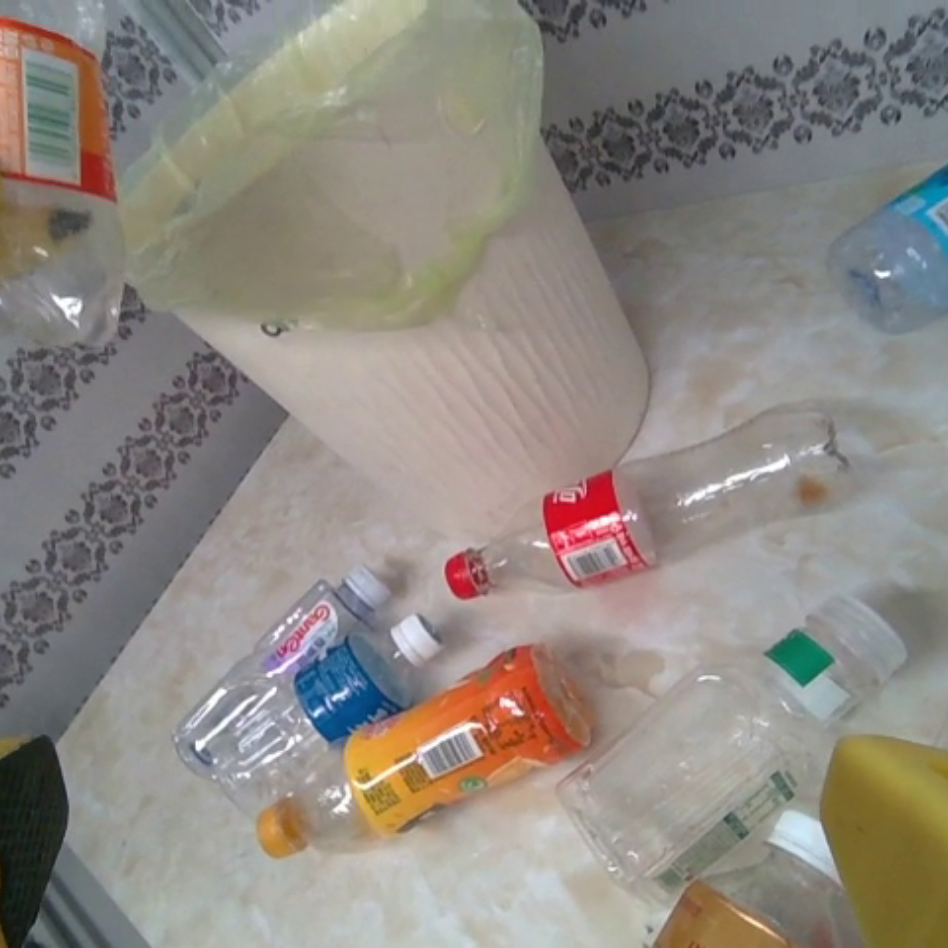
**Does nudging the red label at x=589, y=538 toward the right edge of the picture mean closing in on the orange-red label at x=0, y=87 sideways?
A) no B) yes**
A

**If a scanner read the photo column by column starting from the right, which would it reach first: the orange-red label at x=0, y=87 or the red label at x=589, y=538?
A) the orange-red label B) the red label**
B

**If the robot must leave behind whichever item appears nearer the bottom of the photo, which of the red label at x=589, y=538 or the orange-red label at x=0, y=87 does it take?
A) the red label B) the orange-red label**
B

